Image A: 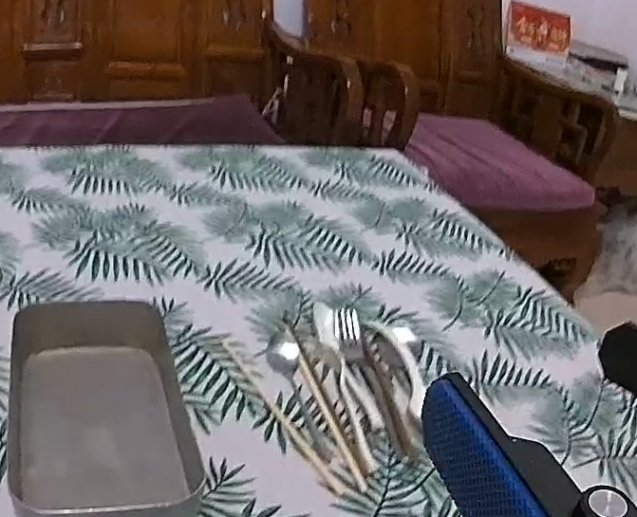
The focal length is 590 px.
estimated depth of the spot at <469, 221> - 0.87 m.
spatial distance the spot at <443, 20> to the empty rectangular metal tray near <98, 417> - 1.67 m.
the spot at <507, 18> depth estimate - 1.82 m.
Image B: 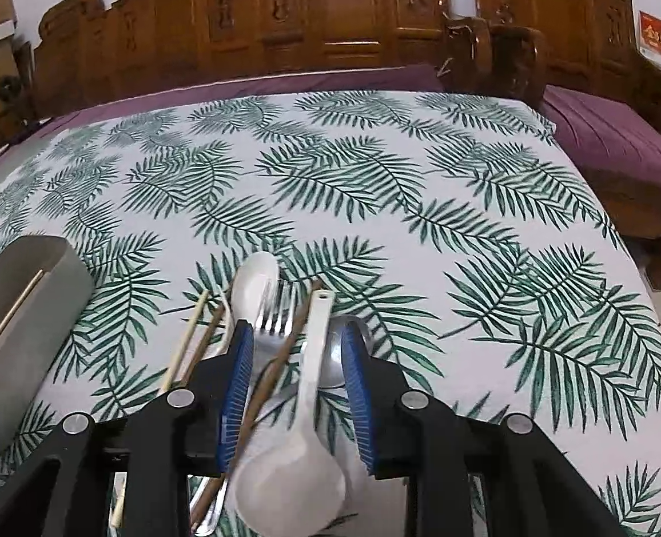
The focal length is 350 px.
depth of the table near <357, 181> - 0.37 m.
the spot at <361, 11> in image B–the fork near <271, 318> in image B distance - 1.19 m.
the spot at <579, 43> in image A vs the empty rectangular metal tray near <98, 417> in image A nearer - The empty rectangular metal tray near <98, 417> in image A.
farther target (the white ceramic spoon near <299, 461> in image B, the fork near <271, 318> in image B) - The fork.
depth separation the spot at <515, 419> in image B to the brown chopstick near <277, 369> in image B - 0.15 m.
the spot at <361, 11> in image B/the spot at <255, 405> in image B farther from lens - The spot at <361, 11> in image B.
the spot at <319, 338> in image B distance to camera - 0.22 m.
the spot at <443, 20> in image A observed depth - 1.72 m.
